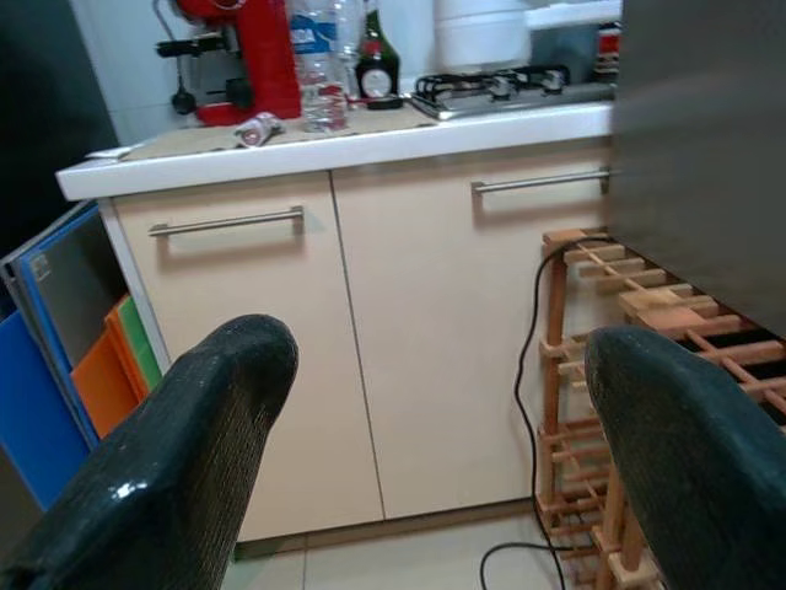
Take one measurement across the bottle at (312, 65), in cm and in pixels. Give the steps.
Real span: about 5.6 cm
Endpoints: (297, 67), (338, 62)
Apparent span = sqrt((338 - 297)^2 + (67 - 62)^2) = 41 px
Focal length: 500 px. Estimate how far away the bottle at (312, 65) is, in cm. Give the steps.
Distance = focal length * real span / apparent span = 500 * 5.6 / 41 = 68.3 cm
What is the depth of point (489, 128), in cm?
63.6
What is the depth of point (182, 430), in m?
0.062
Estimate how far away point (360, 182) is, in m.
0.652
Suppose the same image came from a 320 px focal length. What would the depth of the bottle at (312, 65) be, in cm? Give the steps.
Distance = focal length * real span / apparent span = 320 * 5.6 / 41 = 43.7 cm
